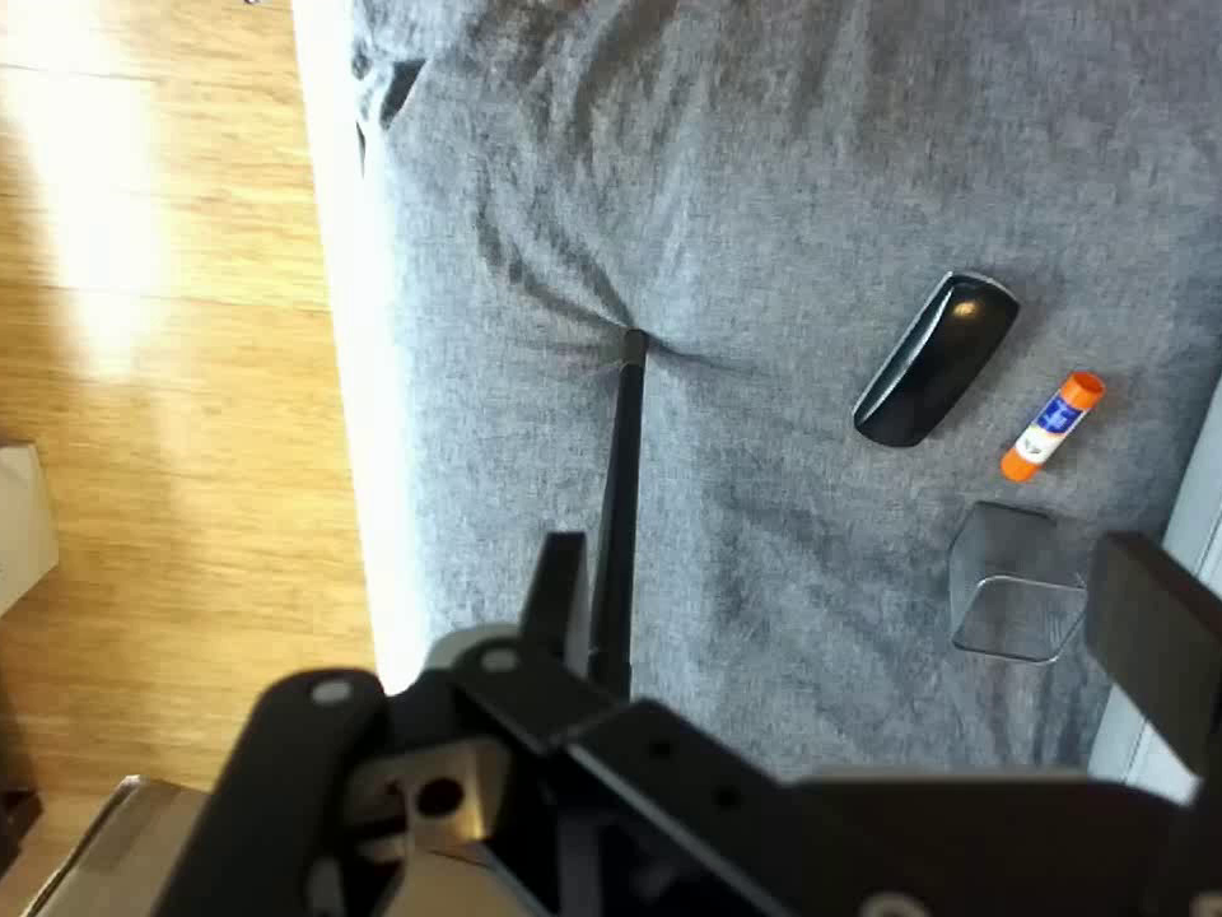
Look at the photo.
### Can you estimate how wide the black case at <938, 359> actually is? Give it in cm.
6.5 centimeters

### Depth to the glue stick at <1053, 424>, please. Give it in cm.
74.3 centimeters

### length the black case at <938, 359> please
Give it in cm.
15.5 centimeters

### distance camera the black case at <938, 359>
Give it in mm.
715 millimeters

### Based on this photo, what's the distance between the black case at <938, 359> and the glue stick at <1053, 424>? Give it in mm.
114 millimeters

